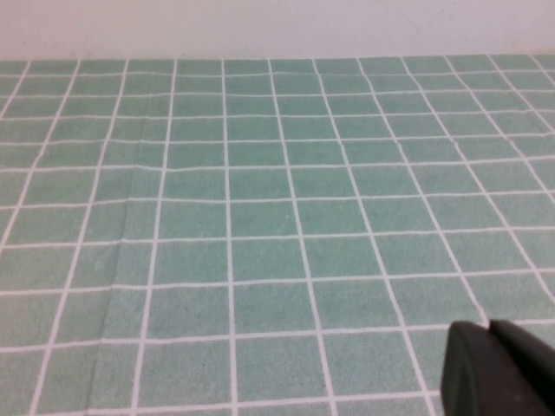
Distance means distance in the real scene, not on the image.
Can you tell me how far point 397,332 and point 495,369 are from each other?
208mm

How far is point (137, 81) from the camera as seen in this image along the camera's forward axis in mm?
509

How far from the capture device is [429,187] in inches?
15.63

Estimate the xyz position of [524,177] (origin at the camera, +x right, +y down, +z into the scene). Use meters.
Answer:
(0.197, -0.029, 0.411)

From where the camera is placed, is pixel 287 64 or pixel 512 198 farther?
pixel 287 64

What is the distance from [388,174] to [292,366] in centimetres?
19.2

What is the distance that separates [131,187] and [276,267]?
0.425 feet

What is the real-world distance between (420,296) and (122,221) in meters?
0.198

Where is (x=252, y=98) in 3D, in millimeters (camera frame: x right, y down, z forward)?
(-17, -109, 493)

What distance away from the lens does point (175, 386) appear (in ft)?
0.859

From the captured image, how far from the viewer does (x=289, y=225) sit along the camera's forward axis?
14.08 inches

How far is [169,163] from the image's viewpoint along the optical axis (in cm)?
40.7

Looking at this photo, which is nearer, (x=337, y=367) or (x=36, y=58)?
(x=337, y=367)

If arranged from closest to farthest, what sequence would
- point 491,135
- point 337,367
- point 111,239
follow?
point 337,367 → point 111,239 → point 491,135

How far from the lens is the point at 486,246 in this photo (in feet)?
1.145

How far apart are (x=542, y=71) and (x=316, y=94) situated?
251mm

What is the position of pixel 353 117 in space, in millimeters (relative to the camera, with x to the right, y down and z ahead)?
(75, -88, 473)

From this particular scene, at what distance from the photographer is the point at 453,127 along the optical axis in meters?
0.465

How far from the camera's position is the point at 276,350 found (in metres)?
0.280

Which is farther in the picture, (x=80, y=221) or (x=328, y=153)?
(x=328, y=153)

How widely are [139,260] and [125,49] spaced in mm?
299

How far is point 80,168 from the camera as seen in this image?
1.301ft

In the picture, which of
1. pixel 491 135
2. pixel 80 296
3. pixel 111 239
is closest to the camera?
pixel 80 296
